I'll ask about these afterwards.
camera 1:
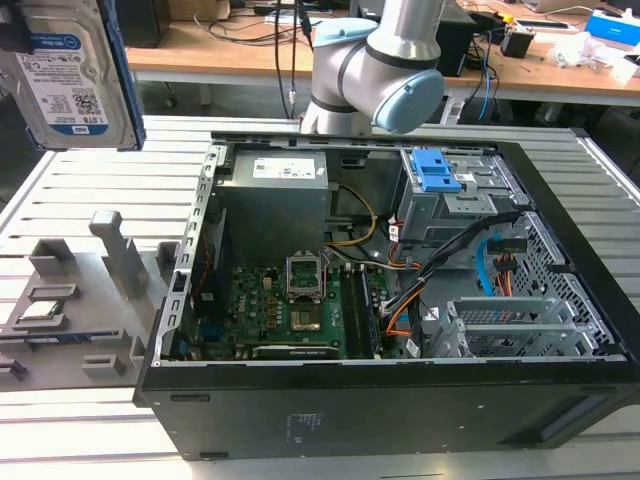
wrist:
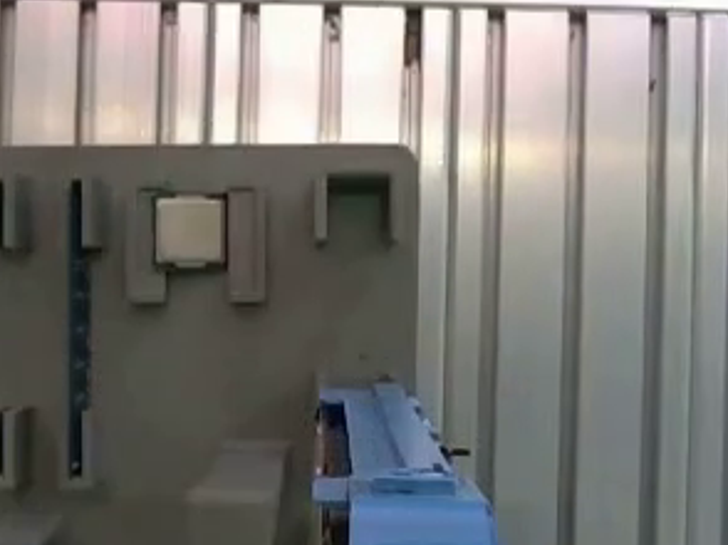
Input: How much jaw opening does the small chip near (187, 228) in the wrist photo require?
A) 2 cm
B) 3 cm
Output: B
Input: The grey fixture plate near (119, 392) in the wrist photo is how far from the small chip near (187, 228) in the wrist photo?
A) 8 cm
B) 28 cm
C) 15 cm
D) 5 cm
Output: A
